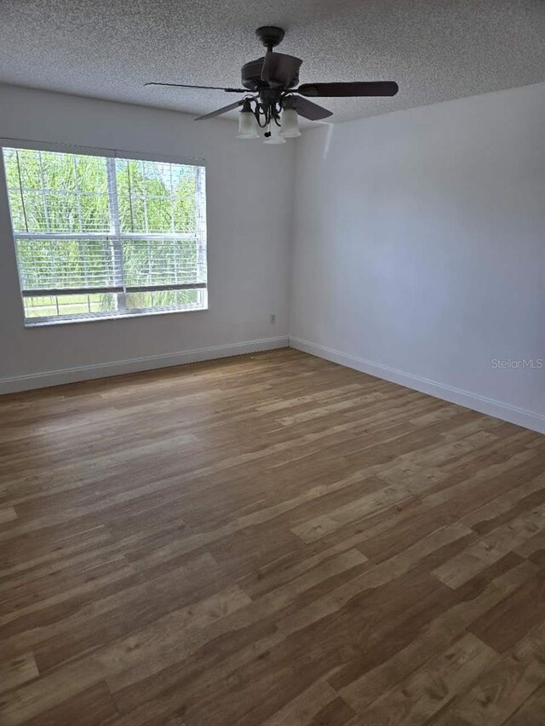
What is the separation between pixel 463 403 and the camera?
3.88 m

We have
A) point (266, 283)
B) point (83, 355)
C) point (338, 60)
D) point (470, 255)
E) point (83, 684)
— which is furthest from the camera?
point (266, 283)

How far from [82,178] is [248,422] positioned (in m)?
2.53

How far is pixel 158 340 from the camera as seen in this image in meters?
4.70

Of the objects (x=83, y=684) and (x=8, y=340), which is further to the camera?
(x=8, y=340)

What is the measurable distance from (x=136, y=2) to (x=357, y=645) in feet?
9.29

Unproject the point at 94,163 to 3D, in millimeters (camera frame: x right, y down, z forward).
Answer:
(-1533, -1721, 3992)

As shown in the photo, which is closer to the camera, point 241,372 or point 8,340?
point 8,340

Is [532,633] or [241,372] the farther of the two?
[241,372]

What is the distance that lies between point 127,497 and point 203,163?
11.0 feet

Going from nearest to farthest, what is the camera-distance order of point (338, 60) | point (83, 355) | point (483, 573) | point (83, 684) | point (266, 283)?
point (83, 684) → point (483, 573) → point (338, 60) → point (83, 355) → point (266, 283)

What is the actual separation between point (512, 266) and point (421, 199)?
1011mm

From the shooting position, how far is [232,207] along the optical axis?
4832mm

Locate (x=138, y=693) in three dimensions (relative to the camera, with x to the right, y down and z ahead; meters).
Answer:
(-0.43, 1.06, 1.48)

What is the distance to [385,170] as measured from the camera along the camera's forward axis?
421cm

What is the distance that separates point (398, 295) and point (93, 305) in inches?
111

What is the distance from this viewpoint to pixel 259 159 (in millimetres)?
4910

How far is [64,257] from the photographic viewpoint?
13.2 ft

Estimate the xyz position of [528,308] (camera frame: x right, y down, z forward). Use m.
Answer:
(1.86, -0.40, 3.36)

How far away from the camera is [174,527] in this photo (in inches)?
91.0

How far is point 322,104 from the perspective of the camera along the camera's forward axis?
3.80m

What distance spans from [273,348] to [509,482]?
326cm

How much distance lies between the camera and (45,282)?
3.99 metres
